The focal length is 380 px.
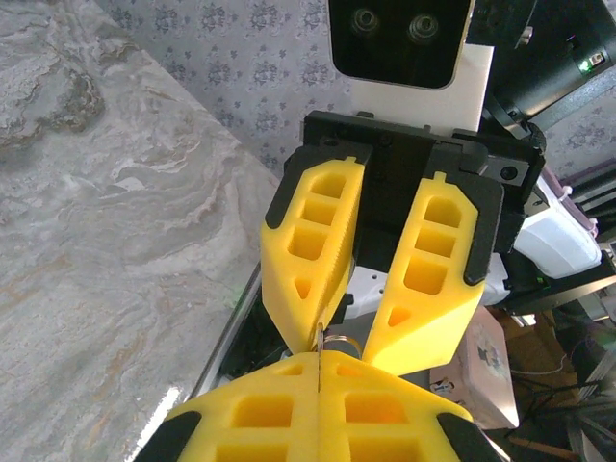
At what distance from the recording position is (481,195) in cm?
12.0

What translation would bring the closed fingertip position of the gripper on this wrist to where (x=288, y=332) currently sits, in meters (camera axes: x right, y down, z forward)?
(-0.008, -0.006, 0.015)

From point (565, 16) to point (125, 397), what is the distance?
44.1 centimetres

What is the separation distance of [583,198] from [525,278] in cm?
32.4

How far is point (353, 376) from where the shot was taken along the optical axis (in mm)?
78

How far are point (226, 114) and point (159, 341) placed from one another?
449mm

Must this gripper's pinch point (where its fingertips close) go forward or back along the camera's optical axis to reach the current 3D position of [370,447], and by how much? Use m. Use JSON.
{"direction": "back", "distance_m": 0.035}

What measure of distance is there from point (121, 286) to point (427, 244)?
389 mm

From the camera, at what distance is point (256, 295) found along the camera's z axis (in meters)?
0.538

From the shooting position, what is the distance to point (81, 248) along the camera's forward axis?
0.401 m

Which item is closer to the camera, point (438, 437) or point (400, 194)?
point (438, 437)

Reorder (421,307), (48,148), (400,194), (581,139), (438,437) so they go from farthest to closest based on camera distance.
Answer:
(581,139)
(48,148)
(400,194)
(421,307)
(438,437)

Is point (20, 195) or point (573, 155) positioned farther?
point (573, 155)

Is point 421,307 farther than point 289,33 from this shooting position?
No

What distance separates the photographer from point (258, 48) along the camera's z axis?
0.619 meters

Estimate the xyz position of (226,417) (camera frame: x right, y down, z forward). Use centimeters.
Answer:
(-1.4, 3.1, 6.3)

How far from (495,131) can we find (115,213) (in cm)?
41.3

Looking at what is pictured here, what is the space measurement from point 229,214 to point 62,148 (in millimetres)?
227

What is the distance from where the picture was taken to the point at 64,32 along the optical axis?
51.0 centimetres

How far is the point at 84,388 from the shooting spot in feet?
1.140

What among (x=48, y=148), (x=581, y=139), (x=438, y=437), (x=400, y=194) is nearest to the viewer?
(x=438, y=437)

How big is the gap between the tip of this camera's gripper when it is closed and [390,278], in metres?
0.033

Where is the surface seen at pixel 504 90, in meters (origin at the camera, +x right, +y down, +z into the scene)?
(0.096, -0.070, 0.187)

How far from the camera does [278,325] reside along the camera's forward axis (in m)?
0.114

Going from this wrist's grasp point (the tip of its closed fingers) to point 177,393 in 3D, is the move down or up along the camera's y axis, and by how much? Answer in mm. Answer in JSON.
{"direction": "down", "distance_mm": 139}

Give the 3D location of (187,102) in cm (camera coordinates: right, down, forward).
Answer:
(-20.7, -21.2, 61.9)

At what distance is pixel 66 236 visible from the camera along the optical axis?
39.7 cm
